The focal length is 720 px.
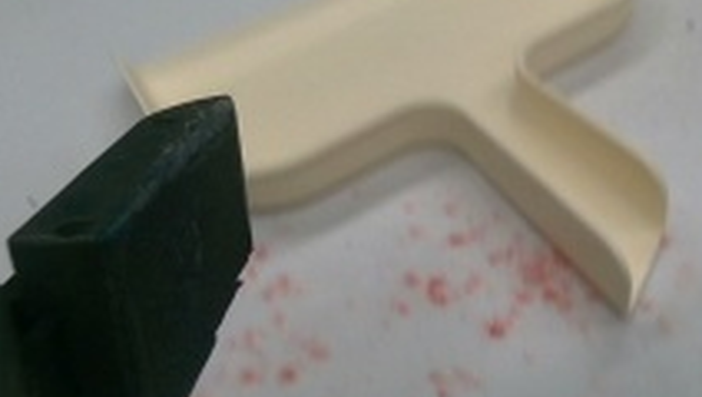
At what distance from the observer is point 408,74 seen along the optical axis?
9.86 inches

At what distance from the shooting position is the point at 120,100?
0.27 meters

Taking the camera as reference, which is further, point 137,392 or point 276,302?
point 276,302

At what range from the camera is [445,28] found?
0.27 m

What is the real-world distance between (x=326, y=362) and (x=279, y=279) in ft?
0.10

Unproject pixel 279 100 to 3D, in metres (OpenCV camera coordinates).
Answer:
(-0.023, -0.034, 0.255)

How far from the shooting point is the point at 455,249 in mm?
195

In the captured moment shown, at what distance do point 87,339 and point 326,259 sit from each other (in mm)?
126

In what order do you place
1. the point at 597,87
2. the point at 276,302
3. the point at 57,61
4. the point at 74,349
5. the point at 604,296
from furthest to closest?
the point at 57,61, the point at 597,87, the point at 276,302, the point at 604,296, the point at 74,349

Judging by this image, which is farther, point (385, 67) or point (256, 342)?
point (385, 67)

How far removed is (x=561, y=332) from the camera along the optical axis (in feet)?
0.56

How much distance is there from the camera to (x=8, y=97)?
28.7 centimetres

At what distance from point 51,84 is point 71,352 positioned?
232 mm

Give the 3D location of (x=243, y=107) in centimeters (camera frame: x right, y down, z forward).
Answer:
(-3.6, -3.1, 25.6)

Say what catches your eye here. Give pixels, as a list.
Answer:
- dustpan handle (587, 190)

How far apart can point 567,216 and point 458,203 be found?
37 millimetres

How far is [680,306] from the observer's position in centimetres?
16.8

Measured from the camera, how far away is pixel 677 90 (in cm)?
21.8
